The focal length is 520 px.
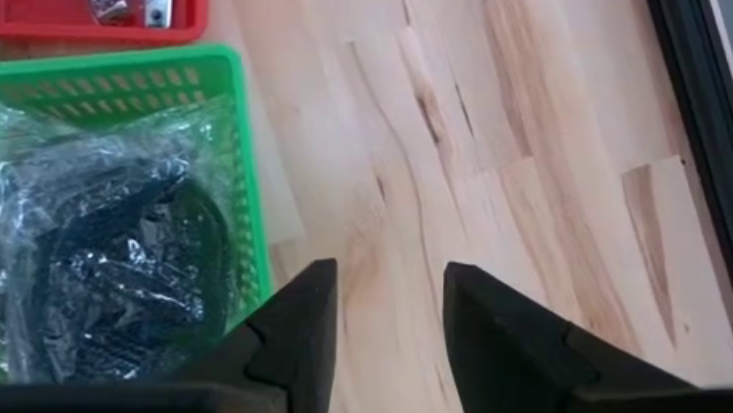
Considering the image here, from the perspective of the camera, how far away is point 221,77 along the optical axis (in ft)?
0.68

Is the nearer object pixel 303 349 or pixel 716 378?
pixel 303 349

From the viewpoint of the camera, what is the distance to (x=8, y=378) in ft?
0.62

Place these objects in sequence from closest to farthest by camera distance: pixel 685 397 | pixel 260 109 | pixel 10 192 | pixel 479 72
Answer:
pixel 685 397 → pixel 10 192 → pixel 260 109 → pixel 479 72

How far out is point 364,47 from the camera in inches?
10.54

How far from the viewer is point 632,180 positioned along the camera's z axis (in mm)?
301

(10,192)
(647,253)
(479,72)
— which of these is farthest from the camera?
(647,253)

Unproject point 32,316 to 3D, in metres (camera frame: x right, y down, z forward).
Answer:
(-0.122, 0.040, 0.183)

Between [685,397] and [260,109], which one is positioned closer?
[685,397]

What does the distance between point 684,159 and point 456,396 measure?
0.19 metres

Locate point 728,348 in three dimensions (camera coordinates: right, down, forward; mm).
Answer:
(212, 83, 315)

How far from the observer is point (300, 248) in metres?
0.26

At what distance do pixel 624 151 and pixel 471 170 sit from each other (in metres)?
0.09

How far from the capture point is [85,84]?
19.3cm

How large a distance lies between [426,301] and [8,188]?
195mm

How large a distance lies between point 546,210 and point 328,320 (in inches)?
9.01

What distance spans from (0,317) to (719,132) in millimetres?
358

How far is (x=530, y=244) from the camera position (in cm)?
28.8

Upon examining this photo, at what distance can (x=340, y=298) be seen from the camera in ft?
0.88

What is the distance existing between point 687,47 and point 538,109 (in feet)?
0.30

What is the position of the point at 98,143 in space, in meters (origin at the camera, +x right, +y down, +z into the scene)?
(-0.102, -0.024, 0.191)

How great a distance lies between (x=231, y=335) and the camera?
0.236ft

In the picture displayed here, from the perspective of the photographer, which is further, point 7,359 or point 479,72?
point 479,72
